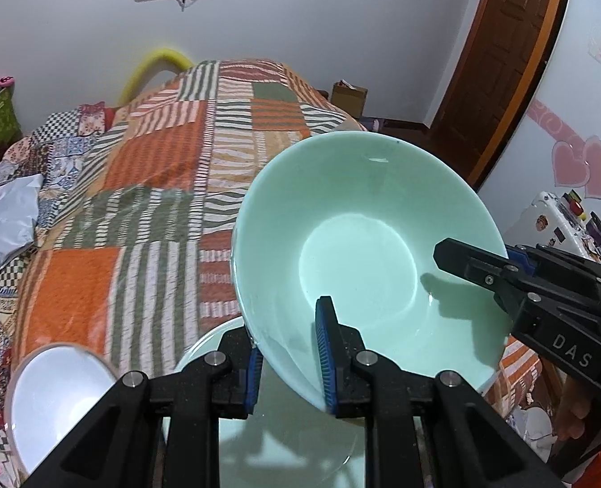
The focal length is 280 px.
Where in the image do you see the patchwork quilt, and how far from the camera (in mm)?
[149,197], 362 mm

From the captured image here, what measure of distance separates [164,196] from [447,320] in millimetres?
386

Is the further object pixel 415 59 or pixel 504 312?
pixel 415 59

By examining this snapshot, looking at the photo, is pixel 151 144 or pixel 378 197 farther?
pixel 151 144

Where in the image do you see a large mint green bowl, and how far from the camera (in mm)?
(360,234), 165 mm

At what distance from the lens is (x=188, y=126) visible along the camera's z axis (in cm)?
46.9

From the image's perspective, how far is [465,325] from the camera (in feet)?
0.444

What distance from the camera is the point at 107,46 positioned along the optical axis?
0.887 m

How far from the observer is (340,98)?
1435mm

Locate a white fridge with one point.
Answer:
[561,225]

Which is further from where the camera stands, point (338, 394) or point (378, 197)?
point (378, 197)

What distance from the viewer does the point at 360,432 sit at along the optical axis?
198 millimetres

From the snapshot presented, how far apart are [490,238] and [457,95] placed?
2.329 metres

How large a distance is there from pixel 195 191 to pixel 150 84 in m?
1.306

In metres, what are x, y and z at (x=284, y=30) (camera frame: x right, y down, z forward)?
(-0.083, -1.219, 1.225)

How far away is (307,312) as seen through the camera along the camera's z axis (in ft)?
0.448

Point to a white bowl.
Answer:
[55,399]

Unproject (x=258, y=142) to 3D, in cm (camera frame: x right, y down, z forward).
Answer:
(-8.1, -19.5, 50.2)

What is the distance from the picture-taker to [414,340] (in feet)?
0.467

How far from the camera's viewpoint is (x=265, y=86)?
619 millimetres

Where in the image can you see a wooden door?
[512,51]

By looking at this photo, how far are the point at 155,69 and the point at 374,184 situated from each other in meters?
1.562
